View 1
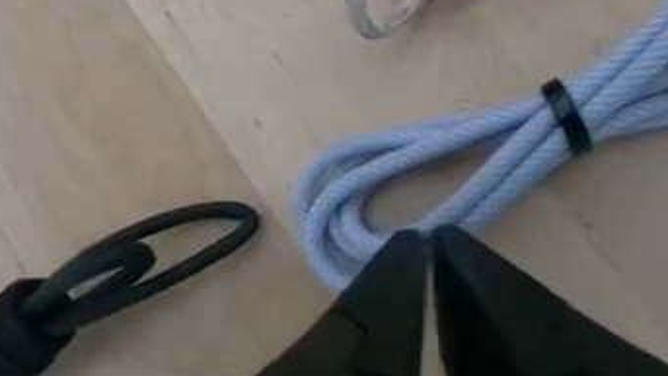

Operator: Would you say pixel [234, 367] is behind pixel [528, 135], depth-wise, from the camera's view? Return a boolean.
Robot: true
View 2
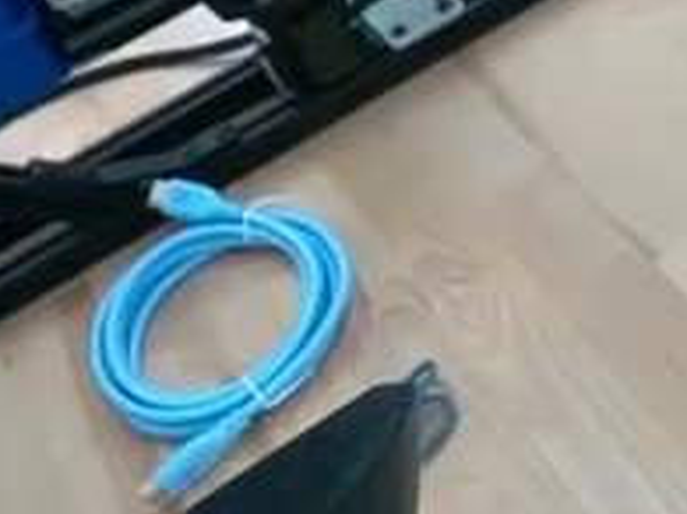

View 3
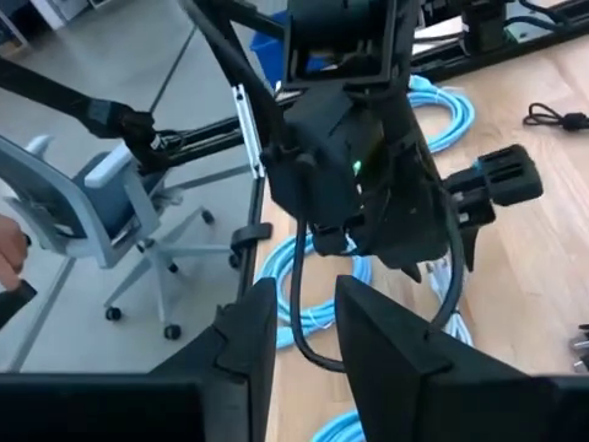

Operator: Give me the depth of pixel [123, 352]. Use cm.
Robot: 154.6 centimeters
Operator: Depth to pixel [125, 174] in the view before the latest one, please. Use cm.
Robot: 63.3 centimeters
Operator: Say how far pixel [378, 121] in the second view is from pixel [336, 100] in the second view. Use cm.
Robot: 2.8 centimeters
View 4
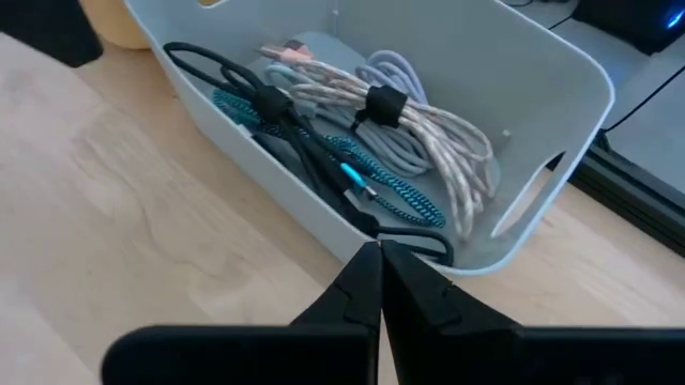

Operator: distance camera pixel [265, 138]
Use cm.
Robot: 20.3 centimeters
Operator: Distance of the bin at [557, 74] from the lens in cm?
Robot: 17.7 centimeters
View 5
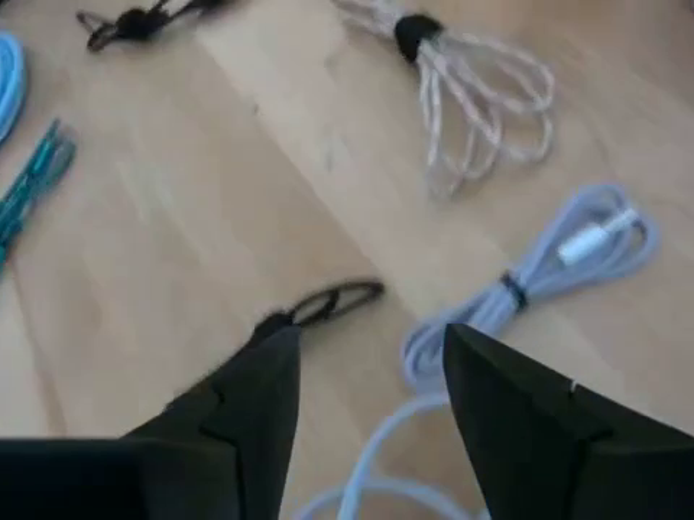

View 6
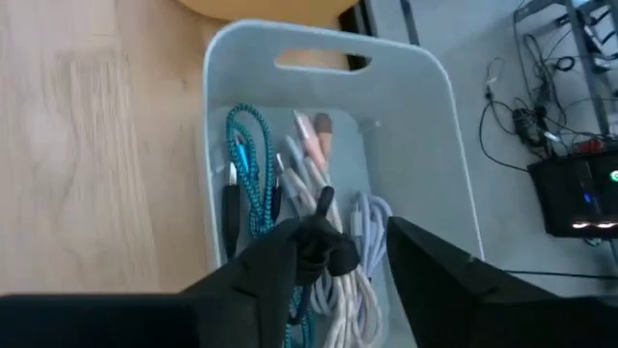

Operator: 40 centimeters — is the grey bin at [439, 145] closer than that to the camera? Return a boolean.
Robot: true
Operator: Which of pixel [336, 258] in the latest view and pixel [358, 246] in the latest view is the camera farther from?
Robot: pixel [358, 246] in the latest view
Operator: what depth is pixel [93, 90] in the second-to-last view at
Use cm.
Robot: 32.5 centimeters
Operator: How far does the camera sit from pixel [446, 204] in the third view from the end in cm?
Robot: 20.0 centimeters
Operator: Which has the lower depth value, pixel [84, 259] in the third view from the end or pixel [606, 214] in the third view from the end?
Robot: pixel [84, 259] in the third view from the end
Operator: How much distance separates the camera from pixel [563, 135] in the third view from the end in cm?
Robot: 17.2 centimeters
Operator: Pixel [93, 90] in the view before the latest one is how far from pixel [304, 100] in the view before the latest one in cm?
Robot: 17.3 centimeters
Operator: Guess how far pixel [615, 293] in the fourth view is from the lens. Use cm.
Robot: 19.7 centimeters
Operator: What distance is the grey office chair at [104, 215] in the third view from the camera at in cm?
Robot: 123.2 centimeters
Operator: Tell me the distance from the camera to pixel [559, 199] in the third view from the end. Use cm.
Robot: 22.4 centimeters
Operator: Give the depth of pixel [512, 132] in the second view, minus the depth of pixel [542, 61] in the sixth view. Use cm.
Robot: -160.4 centimeters
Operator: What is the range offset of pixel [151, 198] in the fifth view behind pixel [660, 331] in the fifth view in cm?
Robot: 10.1 centimeters
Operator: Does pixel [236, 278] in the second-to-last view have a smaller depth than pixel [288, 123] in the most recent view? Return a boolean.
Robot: false
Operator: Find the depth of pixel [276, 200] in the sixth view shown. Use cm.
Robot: 19.0 centimeters
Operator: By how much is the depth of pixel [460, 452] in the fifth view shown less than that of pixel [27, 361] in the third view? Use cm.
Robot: 152.5 centimeters
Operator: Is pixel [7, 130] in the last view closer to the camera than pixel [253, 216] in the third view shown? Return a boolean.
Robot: true
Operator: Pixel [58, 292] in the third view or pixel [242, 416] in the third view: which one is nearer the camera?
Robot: pixel [242, 416] in the third view
